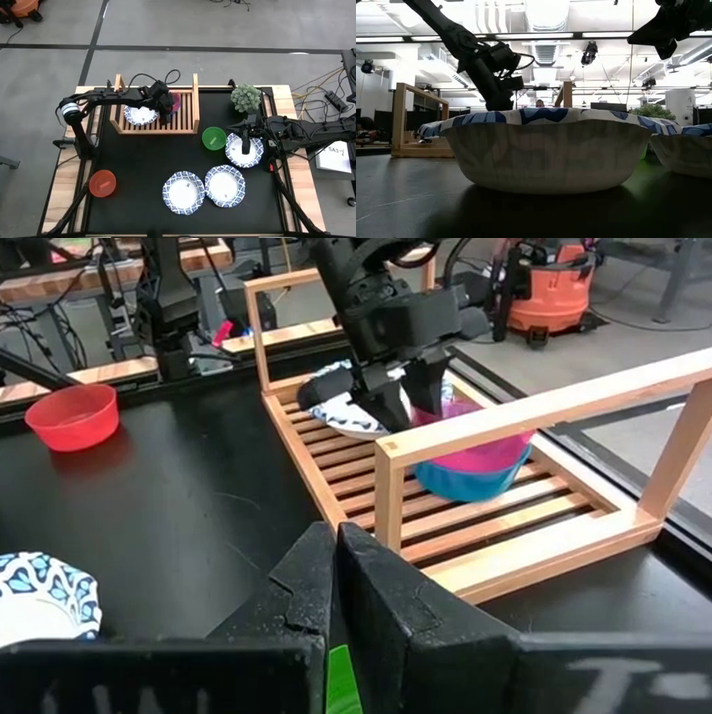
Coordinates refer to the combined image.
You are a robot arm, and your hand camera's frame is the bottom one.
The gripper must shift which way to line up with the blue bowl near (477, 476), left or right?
right
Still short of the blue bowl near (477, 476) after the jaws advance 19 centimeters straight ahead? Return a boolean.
true
